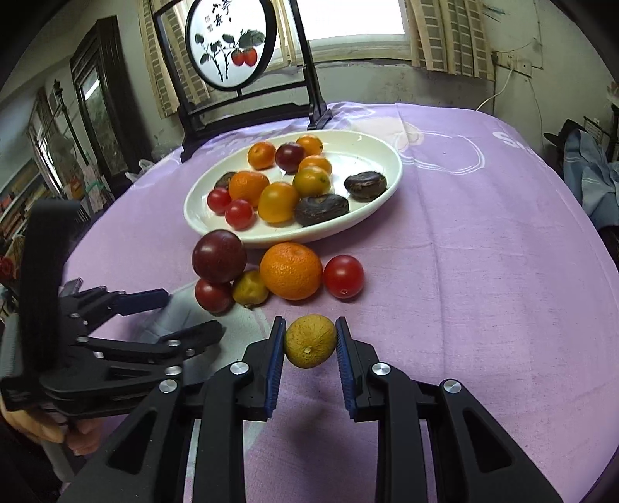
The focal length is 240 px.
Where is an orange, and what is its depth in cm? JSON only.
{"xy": [291, 269], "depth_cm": 15.5}
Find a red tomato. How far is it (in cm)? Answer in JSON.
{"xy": [342, 276], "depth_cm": 15.5}
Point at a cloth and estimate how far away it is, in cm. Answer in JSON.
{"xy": [493, 280], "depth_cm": 14.5}
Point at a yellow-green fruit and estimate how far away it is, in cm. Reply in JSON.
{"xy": [310, 337], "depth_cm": 10.4}
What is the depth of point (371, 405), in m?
0.063
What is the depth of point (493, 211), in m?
0.188
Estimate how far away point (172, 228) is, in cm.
28.4
